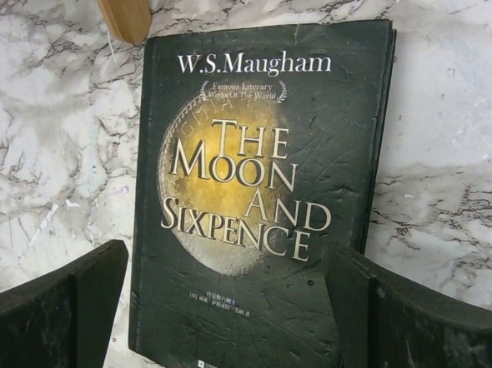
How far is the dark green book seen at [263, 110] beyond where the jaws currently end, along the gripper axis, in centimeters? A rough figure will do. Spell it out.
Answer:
eight centimetres
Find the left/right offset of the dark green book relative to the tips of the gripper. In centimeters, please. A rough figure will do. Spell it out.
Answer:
right: two centimetres
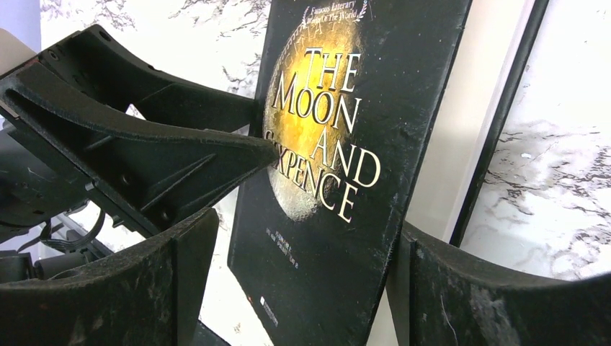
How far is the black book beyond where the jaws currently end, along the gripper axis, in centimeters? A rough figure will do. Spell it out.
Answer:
four centimetres
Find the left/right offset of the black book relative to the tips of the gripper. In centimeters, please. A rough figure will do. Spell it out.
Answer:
right: three centimetres
